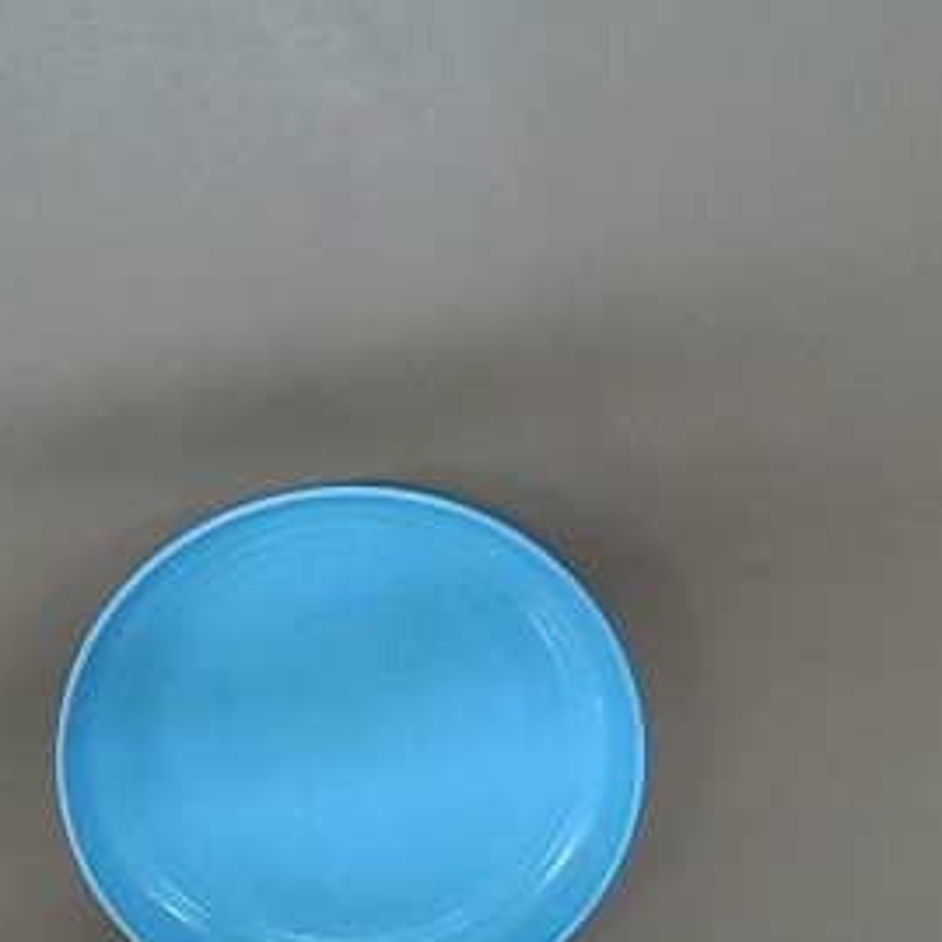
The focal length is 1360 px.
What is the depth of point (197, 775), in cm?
47.4
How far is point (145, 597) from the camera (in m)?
0.45
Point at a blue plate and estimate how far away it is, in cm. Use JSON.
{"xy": [348, 723], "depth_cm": 47.1}
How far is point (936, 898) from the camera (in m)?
0.50
